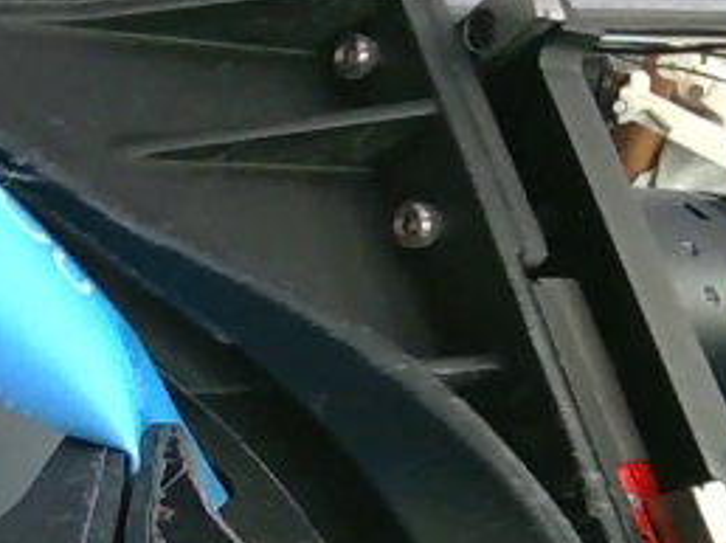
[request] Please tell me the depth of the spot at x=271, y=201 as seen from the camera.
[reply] Roughly 15.9 cm.
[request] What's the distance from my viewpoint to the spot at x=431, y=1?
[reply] Roughly 17.8 cm.
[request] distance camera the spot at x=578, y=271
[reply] Roughly 17.2 cm.
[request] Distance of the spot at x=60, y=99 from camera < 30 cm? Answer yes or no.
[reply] Yes.
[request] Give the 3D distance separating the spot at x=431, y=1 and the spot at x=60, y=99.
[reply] Roughly 6.3 cm.
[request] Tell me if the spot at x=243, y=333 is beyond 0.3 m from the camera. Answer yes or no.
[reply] No.
